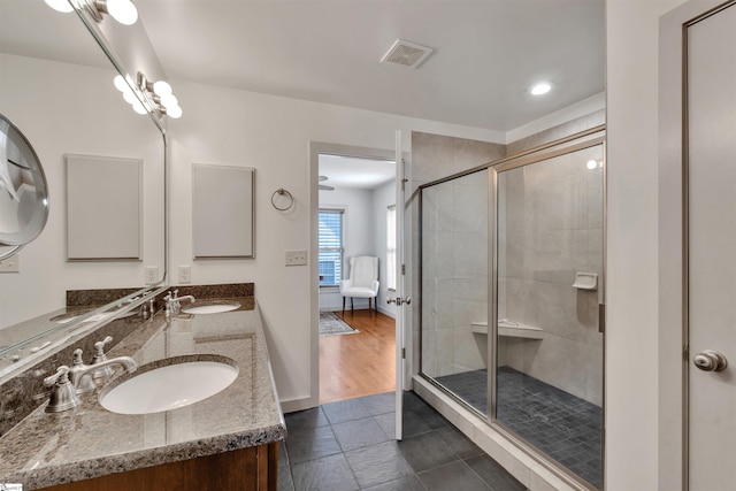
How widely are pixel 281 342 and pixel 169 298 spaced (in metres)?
0.87

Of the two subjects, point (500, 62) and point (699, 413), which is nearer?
point (699, 413)

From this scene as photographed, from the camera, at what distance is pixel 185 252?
2193 mm

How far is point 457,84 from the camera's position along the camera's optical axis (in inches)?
89.0

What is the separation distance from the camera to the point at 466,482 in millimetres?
1702

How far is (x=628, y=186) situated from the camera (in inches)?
45.8

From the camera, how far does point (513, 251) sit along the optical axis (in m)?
2.63

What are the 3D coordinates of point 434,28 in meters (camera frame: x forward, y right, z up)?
(1.66, 0.35, 1.14)

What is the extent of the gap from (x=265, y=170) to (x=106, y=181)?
120 centimetres

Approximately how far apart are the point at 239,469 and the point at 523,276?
2563 millimetres

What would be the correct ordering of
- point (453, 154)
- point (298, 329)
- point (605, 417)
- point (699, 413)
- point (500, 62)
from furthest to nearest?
point (453, 154) → point (298, 329) → point (500, 62) → point (605, 417) → point (699, 413)

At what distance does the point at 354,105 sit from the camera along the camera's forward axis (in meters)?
2.59

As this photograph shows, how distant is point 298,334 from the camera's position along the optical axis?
2482 mm

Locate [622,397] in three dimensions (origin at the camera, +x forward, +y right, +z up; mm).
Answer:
(1183, 948, -565)

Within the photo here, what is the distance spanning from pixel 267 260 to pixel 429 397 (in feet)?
5.53

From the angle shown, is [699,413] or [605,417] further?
[605,417]

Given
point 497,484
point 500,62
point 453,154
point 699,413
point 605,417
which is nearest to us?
point 699,413

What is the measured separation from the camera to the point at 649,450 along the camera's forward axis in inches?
43.2

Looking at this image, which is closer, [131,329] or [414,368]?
[131,329]

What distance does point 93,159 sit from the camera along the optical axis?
3.77 feet

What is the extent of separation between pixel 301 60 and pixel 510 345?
253 centimetres

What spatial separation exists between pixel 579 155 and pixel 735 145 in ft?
5.07

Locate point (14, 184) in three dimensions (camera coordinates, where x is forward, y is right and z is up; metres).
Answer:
(0.72, -0.80, 0.14)
